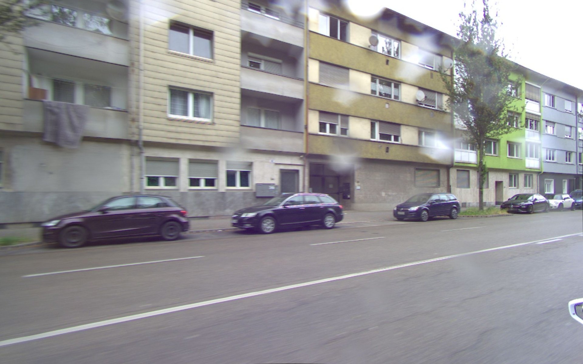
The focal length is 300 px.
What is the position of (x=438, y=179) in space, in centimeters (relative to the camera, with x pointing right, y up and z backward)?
(1167, 38, -2406)

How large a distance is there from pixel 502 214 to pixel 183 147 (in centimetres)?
1738

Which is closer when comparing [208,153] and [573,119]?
[208,153]

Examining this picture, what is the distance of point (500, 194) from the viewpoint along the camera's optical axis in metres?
28.8

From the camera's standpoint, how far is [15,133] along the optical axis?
10.9 metres

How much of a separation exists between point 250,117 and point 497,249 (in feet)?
43.9

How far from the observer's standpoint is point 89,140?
12152 millimetres

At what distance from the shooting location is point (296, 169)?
57.2 ft

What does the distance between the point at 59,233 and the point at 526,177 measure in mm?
39186

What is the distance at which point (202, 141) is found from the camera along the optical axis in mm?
14484

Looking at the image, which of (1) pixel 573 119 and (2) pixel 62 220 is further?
(1) pixel 573 119

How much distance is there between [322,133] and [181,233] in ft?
35.4

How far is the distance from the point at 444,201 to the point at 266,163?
10205 millimetres

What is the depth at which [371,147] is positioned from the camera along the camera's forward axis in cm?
1986

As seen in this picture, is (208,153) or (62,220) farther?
(208,153)

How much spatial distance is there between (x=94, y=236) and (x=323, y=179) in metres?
14.4

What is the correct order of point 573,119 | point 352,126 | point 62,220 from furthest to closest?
1. point 573,119
2. point 352,126
3. point 62,220

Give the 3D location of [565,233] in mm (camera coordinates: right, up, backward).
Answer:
(8600, -1503, -9466)

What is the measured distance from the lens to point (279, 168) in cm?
1696

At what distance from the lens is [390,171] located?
22015 mm

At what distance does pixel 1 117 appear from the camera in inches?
415

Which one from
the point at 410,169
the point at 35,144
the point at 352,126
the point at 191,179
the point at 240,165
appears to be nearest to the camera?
the point at 35,144

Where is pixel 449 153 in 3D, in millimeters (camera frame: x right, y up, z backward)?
(12586, 2389, -24220)
